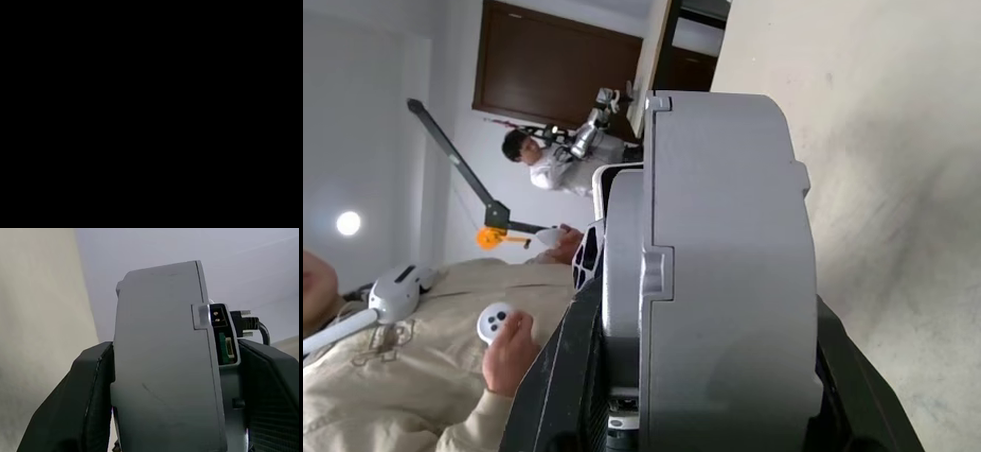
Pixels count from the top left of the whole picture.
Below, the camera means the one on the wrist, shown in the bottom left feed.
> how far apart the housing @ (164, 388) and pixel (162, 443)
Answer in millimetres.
~14 millimetres.
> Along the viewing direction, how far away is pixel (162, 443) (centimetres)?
~7.7 centimetres.
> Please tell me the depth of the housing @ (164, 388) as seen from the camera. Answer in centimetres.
~7.9 centimetres.
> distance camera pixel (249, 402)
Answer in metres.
~0.087 metres.
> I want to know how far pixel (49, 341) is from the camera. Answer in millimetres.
~355 millimetres.
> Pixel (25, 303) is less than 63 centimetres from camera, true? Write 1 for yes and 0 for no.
1
